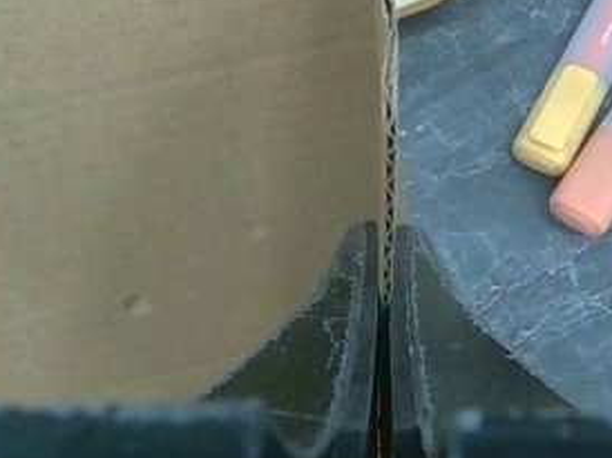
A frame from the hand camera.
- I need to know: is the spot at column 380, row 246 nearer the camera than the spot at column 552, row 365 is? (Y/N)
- Y
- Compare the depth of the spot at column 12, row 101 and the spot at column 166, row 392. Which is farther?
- the spot at column 166, row 392
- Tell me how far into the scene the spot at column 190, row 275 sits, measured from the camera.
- 171 mm
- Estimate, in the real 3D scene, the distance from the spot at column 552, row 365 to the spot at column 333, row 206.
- 173 mm
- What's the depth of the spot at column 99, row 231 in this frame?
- 163 mm
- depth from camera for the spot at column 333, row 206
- 163 mm
